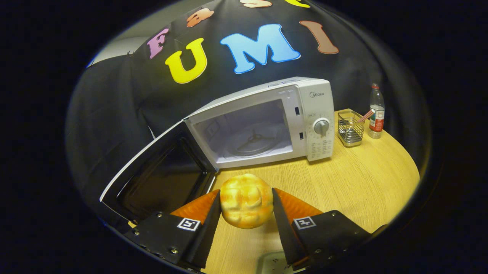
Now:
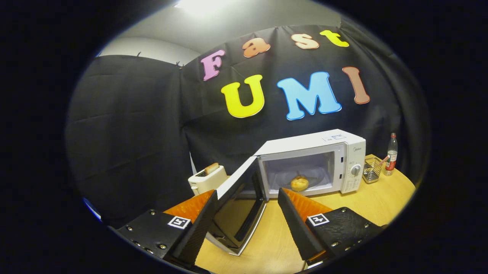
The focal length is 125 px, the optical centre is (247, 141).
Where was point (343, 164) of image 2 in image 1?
[301, 117]
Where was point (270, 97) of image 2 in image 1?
[214, 57]
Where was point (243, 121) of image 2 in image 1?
[191, 87]
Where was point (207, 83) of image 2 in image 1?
[153, 60]
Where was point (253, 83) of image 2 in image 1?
[194, 46]
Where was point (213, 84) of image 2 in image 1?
[158, 59]
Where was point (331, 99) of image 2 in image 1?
[285, 47]
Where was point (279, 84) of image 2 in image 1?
[222, 41]
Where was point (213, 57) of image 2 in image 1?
[158, 37]
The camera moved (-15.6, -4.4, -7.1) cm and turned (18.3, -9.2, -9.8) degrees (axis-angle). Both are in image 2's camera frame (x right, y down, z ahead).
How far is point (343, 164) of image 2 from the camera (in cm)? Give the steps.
Match in image 1: (301, 117)
Lens distortion: too large to triangulate
Depth ≈ 33.5 cm
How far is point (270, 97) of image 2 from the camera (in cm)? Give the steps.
Match in image 1: (214, 57)
Lens distortion: too large to triangulate
Depth ≈ 73.6 cm
